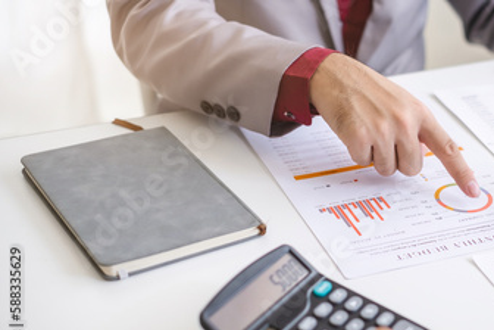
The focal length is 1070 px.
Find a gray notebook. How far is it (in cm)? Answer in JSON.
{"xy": [140, 201], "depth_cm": 86.7}
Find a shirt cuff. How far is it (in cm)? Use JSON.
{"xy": [299, 89], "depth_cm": 96.2}
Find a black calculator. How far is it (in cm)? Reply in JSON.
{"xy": [291, 321], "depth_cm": 75.2}
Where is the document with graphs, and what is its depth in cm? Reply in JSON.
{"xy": [397, 204], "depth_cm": 90.6}
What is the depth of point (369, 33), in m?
1.206
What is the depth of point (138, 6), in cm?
104.0
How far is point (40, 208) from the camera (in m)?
0.883
